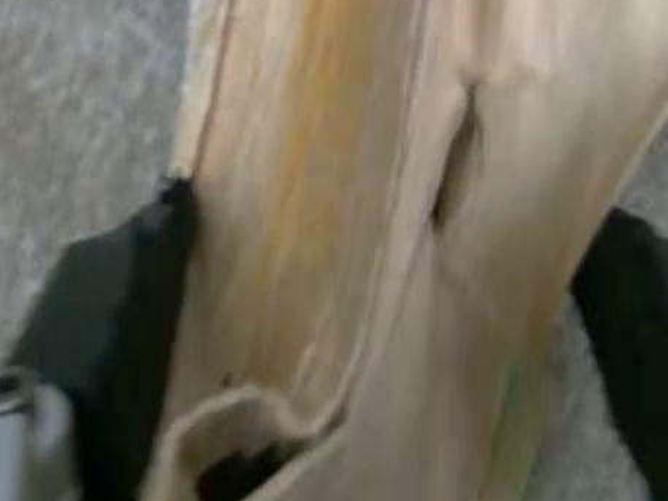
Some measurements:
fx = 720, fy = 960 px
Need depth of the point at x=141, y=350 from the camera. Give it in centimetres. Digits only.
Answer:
9.6
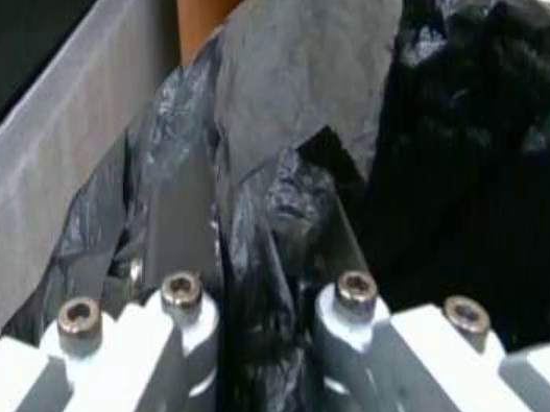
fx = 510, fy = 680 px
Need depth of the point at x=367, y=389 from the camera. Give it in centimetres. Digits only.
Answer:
9.5
